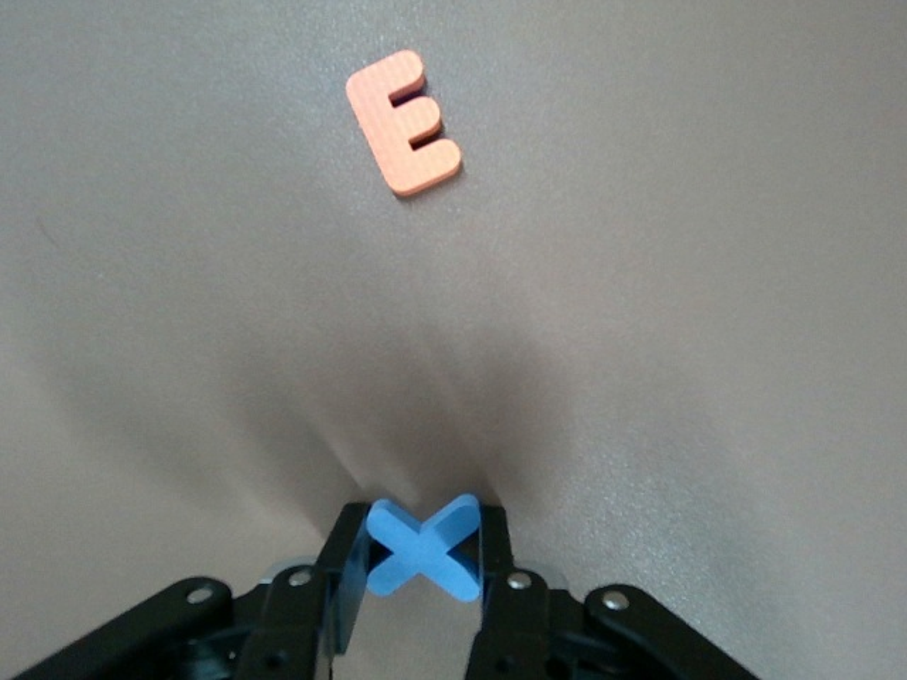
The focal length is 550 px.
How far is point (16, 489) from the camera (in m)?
0.159
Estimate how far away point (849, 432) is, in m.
0.153
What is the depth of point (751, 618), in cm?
16.1
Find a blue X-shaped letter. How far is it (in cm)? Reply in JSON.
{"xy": [420, 546], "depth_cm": 15.0}
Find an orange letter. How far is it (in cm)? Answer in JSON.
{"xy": [391, 128], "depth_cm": 13.8}
